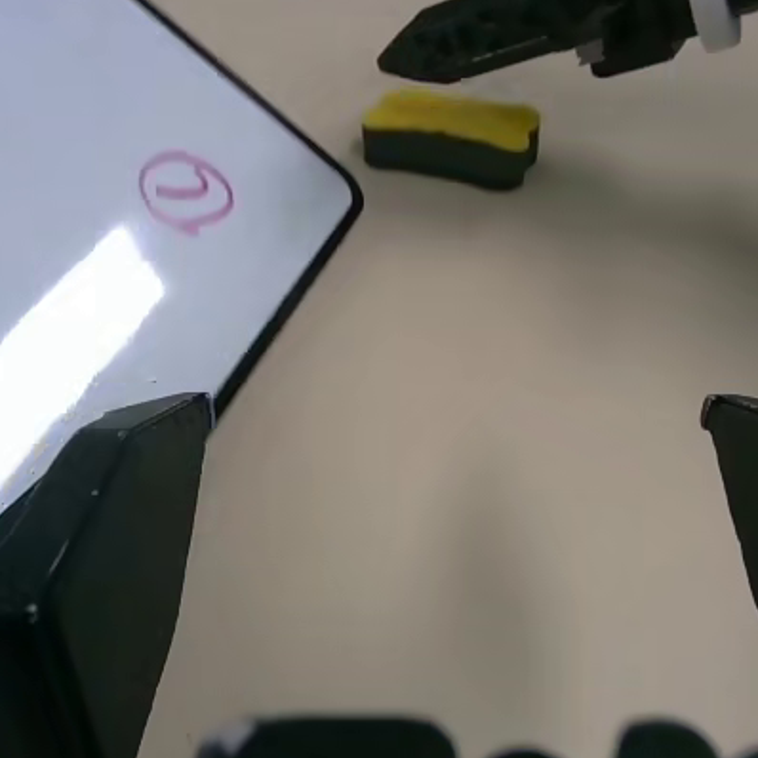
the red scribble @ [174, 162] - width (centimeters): 2.7
